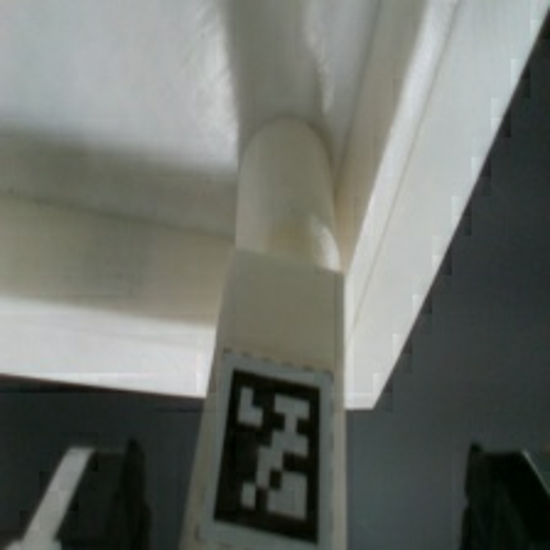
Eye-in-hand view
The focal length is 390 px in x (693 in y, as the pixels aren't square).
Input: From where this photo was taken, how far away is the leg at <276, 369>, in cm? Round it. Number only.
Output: 9
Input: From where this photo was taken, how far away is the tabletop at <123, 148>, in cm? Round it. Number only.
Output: 13
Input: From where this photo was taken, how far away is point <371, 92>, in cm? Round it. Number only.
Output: 11
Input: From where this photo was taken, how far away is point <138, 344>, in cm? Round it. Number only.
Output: 13
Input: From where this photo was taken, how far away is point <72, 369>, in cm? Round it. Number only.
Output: 14
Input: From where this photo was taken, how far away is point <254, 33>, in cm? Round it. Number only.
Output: 11
